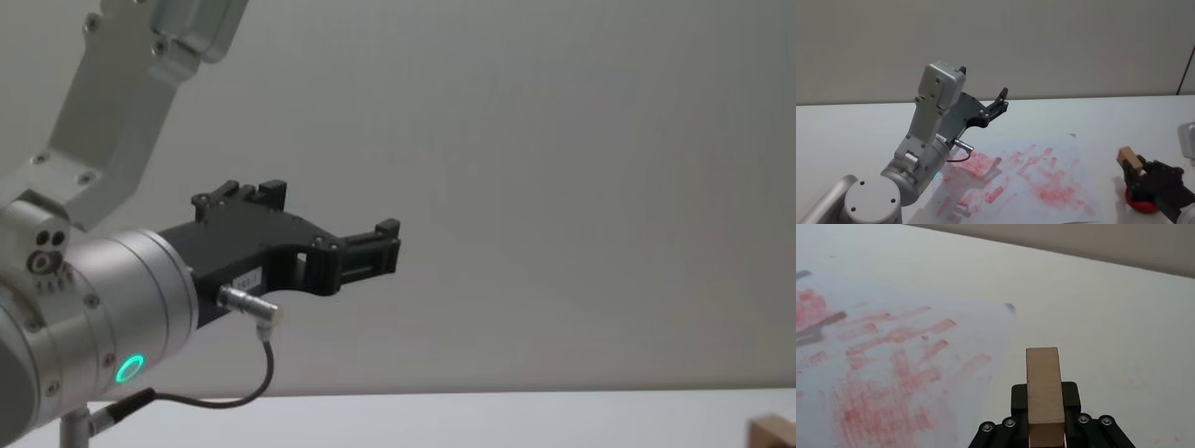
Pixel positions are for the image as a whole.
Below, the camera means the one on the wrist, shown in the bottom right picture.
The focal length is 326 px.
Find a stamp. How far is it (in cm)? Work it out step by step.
Location: (1046, 396)
Edges: (1027, 399), (1063, 398)
Apparent size = √((1063 − 1027)² + (399 − 398)²) = 36 px
Real size ≈ 1.8 cm
Depth = focal length × real size ÷ apparent size = 326 × 1.8 ÷ 36 = 16.3 cm
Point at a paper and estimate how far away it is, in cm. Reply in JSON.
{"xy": [880, 359], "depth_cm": 28.4}
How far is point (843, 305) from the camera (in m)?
0.33
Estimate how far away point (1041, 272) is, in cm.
38.1
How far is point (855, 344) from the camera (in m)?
0.29
